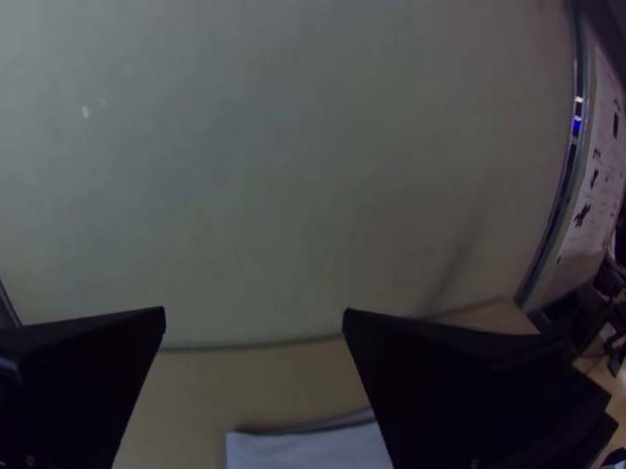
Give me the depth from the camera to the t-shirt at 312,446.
14.9 in.
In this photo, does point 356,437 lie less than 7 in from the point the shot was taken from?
No.
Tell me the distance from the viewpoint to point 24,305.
15.2 in.
